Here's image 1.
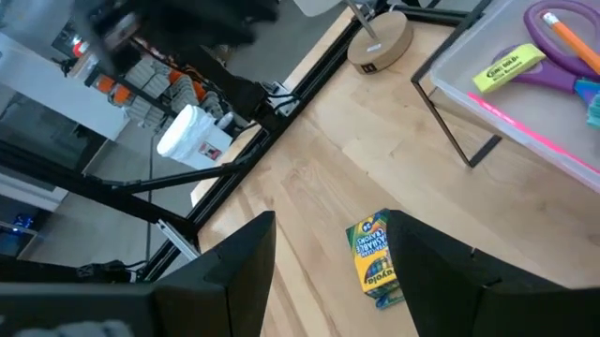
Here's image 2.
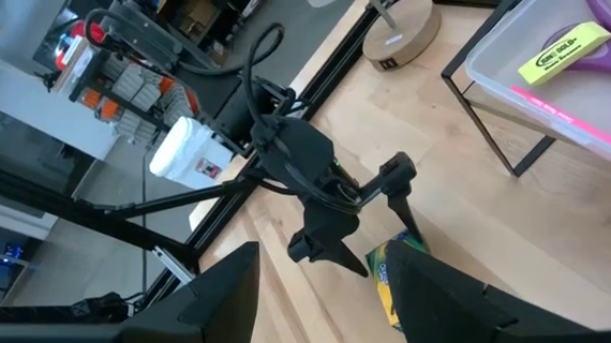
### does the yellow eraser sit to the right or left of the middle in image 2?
Right.

